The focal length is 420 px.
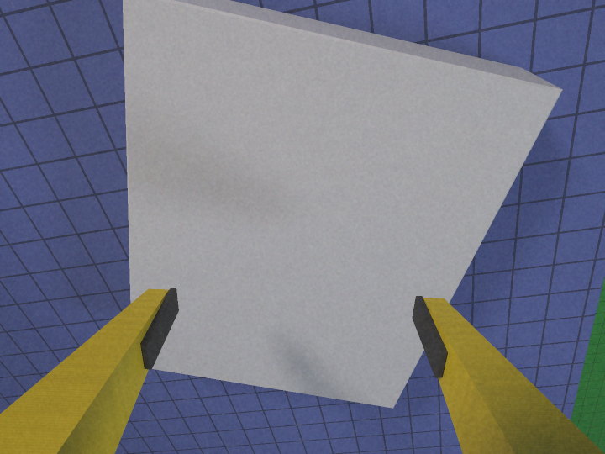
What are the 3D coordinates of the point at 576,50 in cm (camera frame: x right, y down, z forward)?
(10.6, -6.8, 16.2)

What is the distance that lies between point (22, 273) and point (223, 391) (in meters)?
0.143

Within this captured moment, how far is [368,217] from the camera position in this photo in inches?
6.49

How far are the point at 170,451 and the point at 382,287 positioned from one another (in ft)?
0.812

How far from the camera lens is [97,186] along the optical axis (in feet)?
0.663

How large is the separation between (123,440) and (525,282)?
1.004 ft

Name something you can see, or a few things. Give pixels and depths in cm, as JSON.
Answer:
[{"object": "box", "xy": [309, 188], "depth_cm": 15.9}]

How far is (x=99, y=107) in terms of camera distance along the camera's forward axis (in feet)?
0.595

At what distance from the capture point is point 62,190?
0.670 ft

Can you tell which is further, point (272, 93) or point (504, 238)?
point (504, 238)

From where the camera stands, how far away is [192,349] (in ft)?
0.689

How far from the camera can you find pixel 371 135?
5.78 inches

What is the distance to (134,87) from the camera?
0.141 meters

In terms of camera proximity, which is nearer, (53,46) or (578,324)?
(53,46)

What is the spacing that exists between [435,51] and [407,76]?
27 mm

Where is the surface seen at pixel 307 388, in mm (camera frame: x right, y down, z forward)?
(3, 86, 223)

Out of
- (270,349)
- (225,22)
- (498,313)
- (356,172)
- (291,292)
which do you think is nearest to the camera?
(225,22)

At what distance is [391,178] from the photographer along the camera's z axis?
0.155 meters
